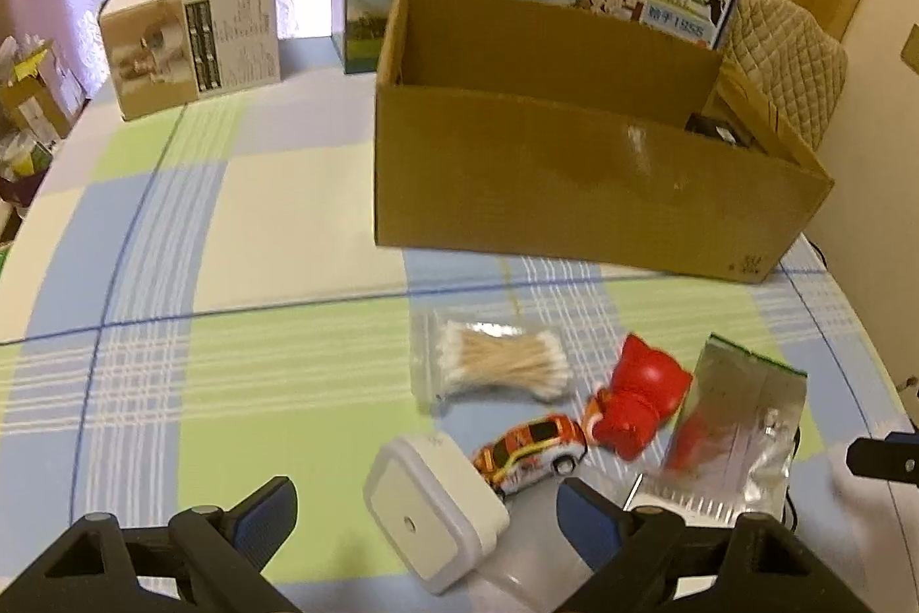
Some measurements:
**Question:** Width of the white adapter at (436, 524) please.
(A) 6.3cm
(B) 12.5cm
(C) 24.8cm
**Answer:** A

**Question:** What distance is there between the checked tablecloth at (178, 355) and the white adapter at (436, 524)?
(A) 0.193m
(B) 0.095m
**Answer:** A

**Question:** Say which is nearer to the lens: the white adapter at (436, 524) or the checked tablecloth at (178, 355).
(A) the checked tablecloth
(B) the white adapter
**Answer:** B

